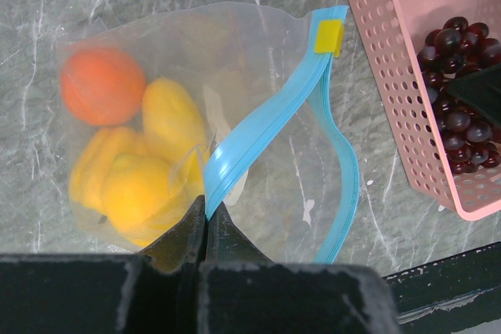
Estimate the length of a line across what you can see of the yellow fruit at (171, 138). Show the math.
Real size: about 5.5 cm
Opposite edges: (148, 146), (204, 128)
Size in pixels = sqrt((204 - 148)^2 + (146 - 128)^2) = 59 px
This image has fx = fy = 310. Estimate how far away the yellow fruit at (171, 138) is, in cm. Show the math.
Depth = focal length * real size / size in pixels = 310 * 5.5 / 59 = 28.9 cm
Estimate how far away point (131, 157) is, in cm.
24.4
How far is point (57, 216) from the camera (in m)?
0.346
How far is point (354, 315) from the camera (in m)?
0.030
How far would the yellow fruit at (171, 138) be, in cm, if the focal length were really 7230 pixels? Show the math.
Depth = focal length * real size / size in pixels = 7230 * 5.5 / 59 = 674.0 cm
